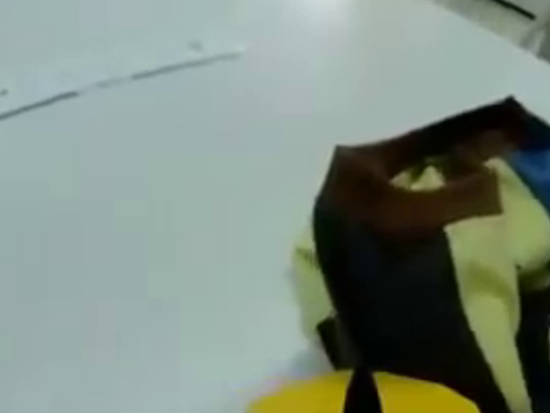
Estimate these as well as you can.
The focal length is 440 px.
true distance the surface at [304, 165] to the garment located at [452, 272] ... 7 in
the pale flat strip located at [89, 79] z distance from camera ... 14 in
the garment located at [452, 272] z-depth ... 5 in
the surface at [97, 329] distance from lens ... 7 in
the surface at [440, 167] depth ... 7 in
